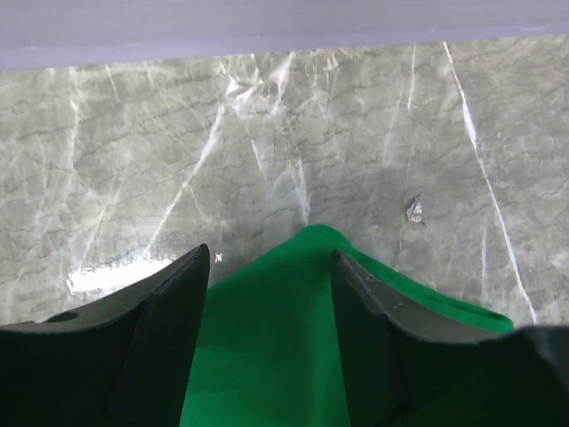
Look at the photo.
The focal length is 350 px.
the point at (x=212, y=70) z distance from camera (m): 0.173
distance camera to the point at (x=67, y=361) (m): 0.054
viewer distance to the point at (x=324, y=373) (m): 0.162
camera range to the point at (x=200, y=67) (m): 0.172
the point at (x=528, y=321) range from camera (m): 0.182
straight-line distance the point at (x=544, y=301) to the point at (x=324, y=373) (m): 0.125
